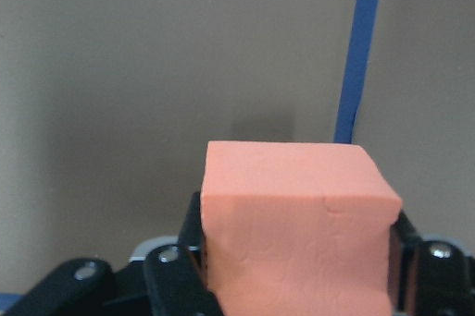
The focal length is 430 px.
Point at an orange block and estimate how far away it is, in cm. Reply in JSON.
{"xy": [299, 215], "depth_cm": 12.8}
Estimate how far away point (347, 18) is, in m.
0.189
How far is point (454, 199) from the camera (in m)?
0.209
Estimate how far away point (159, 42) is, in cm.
18.6
